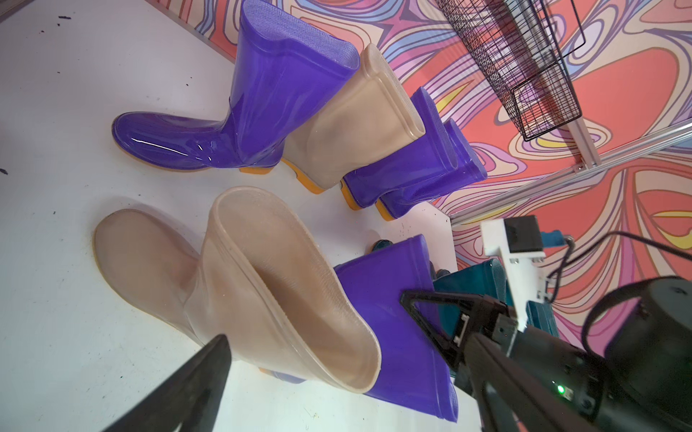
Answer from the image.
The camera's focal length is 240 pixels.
If the glossy beige rubber boot seen at <260, 290> were picked up and set down right beside the translucent purple rubber boot seen at <414, 384>, would it have moved mostly away from the camera or toward the camera?
Answer:
away from the camera
Compared with the glossy beige rubber boot seen at <260, 290>, does the translucent purple rubber boot seen at <414, 384> need the focus ring turned more toward minimum focus?
Answer:
no
Suppose someone exchanges the positions of the glossy beige rubber boot seen at <260, 290> and the translucent purple rubber boot seen at <414, 384>; where would the glossy beige rubber boot seen at <260, 290> sit relative to the translucent purple rubber boot seen at <414, 384> in the photo, right or left?
Answer:
right
If the glossy beige rubber boot seen at <260, 290>'s image x-coordinate (increasing rightward) were mistakenly reported using the translucent purple rubber boot seen at <414, 384>'s, would the value be too large or too small?
Answer:
too large
After turning the picture upside down, would the glossy beige rubber boot seen at <260, 290> end up nearer the bottom edge than the translucent purple rubber boot seen at <414, 384>?
Answer:
yes
